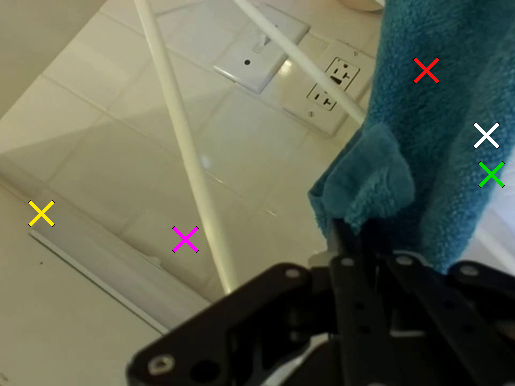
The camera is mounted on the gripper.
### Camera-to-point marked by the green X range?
148 mm

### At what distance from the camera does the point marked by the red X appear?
161 mm

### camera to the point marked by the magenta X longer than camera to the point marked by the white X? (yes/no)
Yes

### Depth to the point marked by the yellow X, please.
461 mm

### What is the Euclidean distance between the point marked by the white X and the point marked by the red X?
37 mm

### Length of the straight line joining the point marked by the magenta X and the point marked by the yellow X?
170 mm

